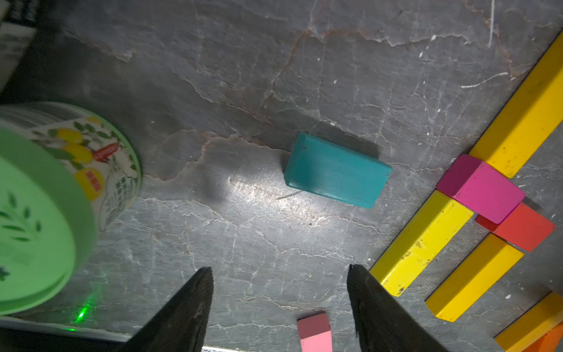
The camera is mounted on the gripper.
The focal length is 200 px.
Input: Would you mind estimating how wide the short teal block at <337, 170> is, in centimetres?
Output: Approx. 3 centimetres
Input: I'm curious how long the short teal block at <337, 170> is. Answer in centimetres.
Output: Approx. 6 centimetres
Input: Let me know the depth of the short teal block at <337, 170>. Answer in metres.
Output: Approx. 0.12 metres
